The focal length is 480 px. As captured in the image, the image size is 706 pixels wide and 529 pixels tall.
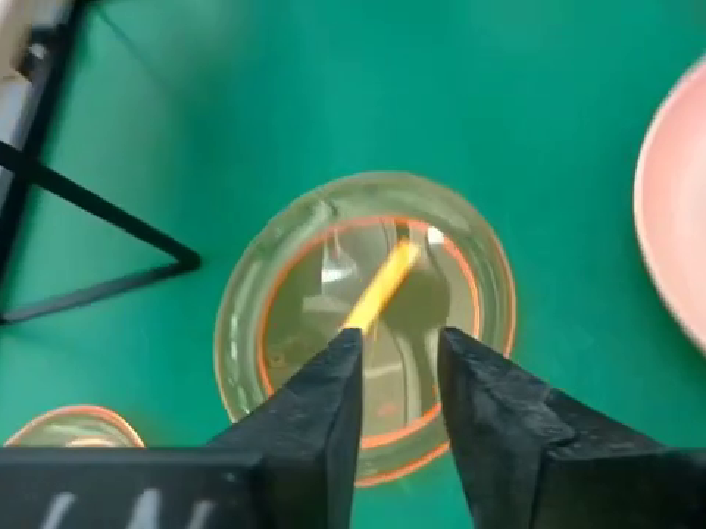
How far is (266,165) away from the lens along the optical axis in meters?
0.325

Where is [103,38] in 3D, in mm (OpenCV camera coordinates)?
(-264, -240, 511)

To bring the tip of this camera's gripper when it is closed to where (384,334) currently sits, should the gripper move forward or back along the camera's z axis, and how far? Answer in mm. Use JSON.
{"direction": "forward", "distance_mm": 129}

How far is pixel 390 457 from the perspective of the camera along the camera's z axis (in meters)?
0.212

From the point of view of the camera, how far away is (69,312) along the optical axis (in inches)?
13.71

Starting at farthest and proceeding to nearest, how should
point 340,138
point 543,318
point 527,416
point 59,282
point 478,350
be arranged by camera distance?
point 59,282 → point 340,138 → point 543,318 → point 478,350 → point 527,416

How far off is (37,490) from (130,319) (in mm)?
311

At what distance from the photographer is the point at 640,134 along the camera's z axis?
226mm

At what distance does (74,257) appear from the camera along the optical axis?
1.219 ft

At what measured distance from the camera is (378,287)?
0.250 meters

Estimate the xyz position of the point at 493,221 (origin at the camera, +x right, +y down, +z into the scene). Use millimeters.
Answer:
(71, -22, 240)

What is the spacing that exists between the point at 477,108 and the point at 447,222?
0.075 metres

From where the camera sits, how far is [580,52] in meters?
0.259

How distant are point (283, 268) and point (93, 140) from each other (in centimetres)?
26.9

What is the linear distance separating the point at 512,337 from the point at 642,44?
171mm

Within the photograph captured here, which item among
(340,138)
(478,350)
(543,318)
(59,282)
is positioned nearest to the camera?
(478,350)

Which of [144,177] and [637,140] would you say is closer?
[637,140]

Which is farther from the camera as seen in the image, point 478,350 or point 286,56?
point 286,56

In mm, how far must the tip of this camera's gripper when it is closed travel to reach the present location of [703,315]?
132

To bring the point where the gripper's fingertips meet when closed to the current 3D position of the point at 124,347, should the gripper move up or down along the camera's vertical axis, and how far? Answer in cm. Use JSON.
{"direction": "down", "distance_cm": 3.4}

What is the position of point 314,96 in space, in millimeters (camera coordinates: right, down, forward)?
(-27, -118, 335)

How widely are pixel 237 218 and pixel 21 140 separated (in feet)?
0.944

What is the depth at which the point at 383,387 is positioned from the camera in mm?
226

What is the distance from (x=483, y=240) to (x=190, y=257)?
0.180 m

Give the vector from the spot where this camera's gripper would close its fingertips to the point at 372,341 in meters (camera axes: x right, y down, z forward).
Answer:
(-0.003, 0.019, 0.130)

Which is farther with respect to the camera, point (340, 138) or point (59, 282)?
point (59, 282)

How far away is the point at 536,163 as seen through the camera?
9.55 inches
